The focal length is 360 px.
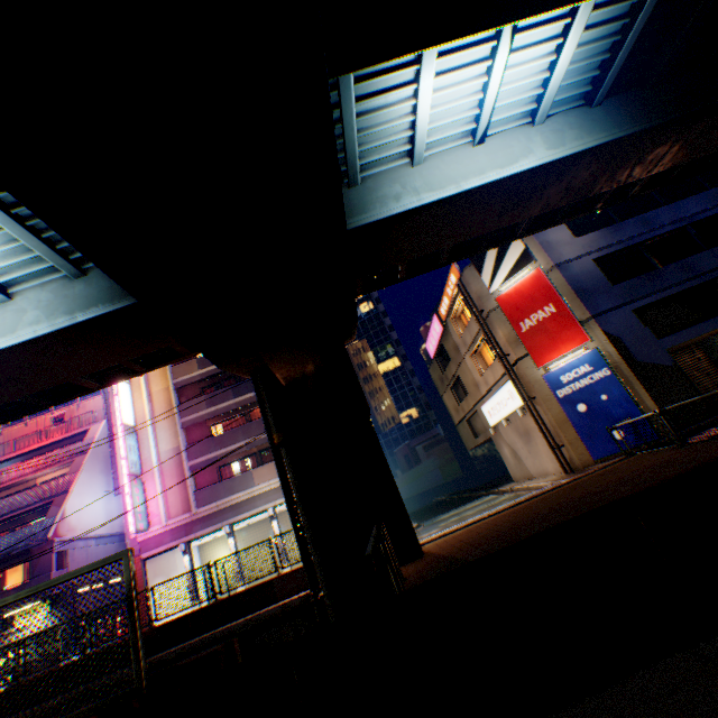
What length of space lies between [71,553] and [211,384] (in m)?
13.6

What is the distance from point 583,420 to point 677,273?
8224 millimetres

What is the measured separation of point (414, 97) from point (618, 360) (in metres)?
13.7

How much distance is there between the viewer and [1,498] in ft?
94.3

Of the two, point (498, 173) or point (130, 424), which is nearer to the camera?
point (498, 173)

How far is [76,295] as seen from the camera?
841cm

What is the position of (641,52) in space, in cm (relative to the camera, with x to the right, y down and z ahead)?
(723, -786, 920)

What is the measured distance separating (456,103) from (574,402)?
44.7 ft

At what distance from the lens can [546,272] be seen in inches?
687

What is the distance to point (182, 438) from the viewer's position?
24797mm

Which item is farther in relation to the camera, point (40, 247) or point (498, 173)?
point (498, 173)

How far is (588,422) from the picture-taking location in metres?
16.1

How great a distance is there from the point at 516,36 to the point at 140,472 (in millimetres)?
28133

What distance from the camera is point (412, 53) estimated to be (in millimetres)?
5699

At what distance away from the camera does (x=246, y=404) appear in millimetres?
25641

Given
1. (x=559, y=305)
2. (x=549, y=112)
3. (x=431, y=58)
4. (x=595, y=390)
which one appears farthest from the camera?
(x=559, y=305)

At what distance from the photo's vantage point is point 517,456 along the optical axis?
74.1ft

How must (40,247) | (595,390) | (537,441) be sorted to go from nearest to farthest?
(40,247) < (595,390) < (537,441)

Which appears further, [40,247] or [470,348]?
[470,348]

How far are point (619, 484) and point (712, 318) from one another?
43.0 ft

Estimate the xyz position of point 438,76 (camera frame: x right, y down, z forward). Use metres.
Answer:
(1.71, -6.09, 7.75)

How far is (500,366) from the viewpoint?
66.8 ft

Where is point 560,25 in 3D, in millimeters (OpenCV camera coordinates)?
(4312, -7147, 7688)
